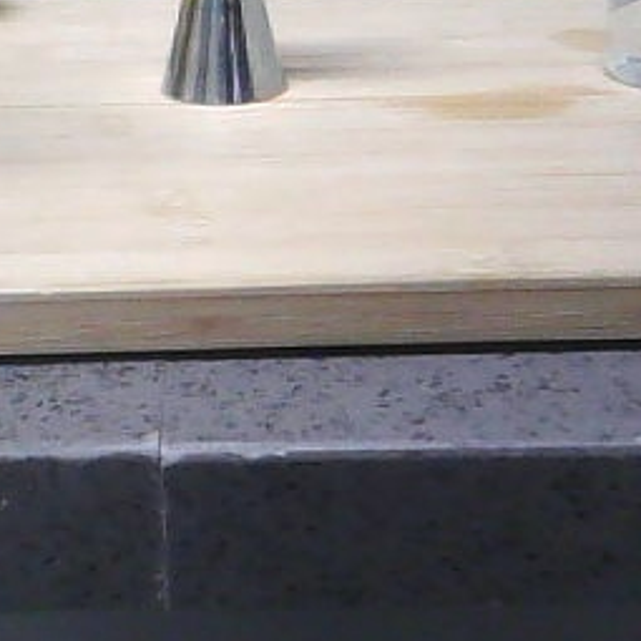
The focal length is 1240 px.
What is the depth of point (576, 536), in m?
0.250
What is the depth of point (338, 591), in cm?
25.5
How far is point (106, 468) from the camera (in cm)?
24.5
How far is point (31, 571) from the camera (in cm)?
25.3
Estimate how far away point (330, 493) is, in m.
0.245
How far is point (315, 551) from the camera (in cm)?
25.1
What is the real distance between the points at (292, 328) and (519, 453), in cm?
5.6
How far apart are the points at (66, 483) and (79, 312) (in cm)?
3.9
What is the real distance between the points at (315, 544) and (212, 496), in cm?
2.4
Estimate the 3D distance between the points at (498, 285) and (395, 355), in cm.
2.7
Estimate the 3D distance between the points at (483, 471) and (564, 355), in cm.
4.2
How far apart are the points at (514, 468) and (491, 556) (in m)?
0.021
